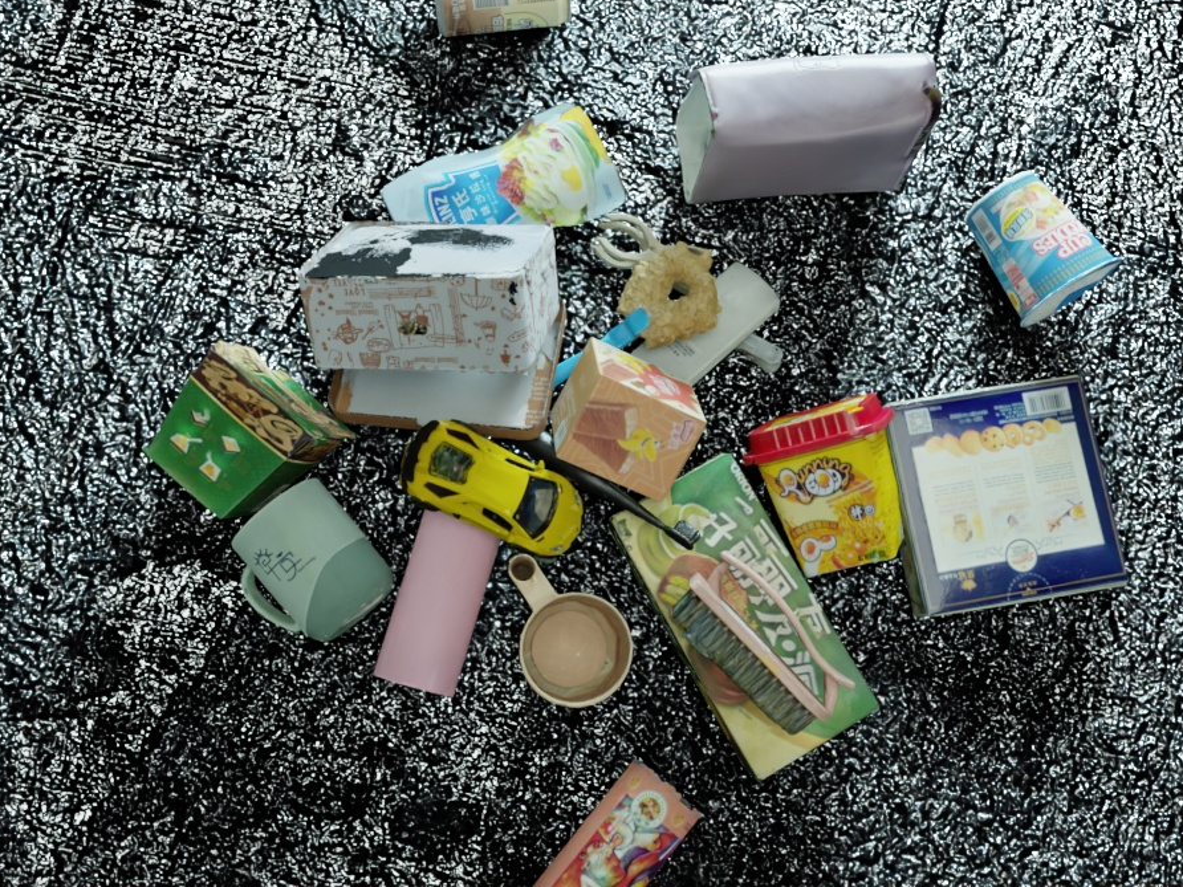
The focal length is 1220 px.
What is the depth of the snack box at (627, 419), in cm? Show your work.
Endpoints: (562, 389), (690, 454)
Real size ≈ 11.4 cm
Size in pixels = sqrt((690 - 562)^2 + (454 - 389)^2) = 144 px
Distance = focal length * real size / size in pixels = 1220 * 11.4 / 144 = 96.6 cm
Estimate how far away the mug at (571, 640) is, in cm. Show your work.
Endpoints: (534, 558), (534, 692)
Real size ≈ 10.4 cm
Size in pixels = 692 - 558 = 134 px
Distance = focal length * real size / size in pixels = 1220 * 10.4 / 134 = 94.7 cm
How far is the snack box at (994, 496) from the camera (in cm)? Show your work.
Endpoints: (903, 511), (1105, 479)
Real size ≈ 17.4 cm
Size in pixels = sqrt((1105 - 903)^2 + (511 - 479)^2) = 205 px
Distance = focal length * real size / size in pixels = 1220 * 17.4 / 205 = 103.6 cm
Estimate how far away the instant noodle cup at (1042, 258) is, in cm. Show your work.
Endpoints: (993, 188), (1076, 299)
Real size ≈ 12.1 cm
Size in pixels = sqrt((1076 - 993)^2 + (299 - 188)^2) = 139 px
Distance = focal length * real size / size in pixels = 1220 * 12.1 / 139 = 106.2 cm
